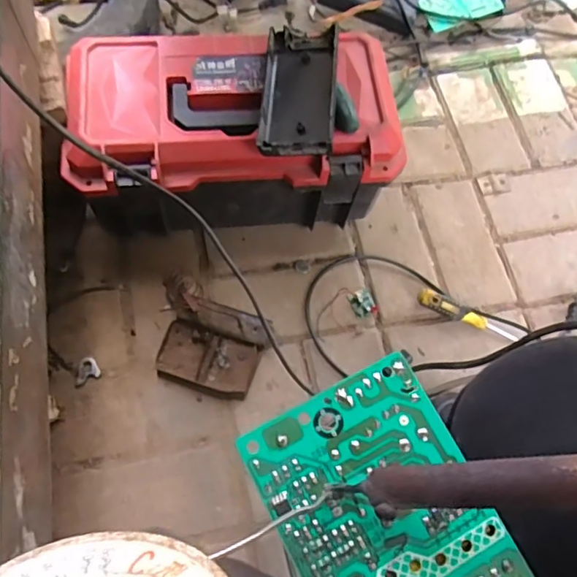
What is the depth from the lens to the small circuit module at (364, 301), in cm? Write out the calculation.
Edge pixels: (357, 290), (367, 316)
Actual size parallel to the image plane ≈ 3.5 cm
Size in the image = √((367 − 357)² + (316 − 290)²) = 28 px
Focal length ≈ 550 px
Distance = focal length × actual size / size in the image = 550 × 3.5 / 28 = 68.8 cm
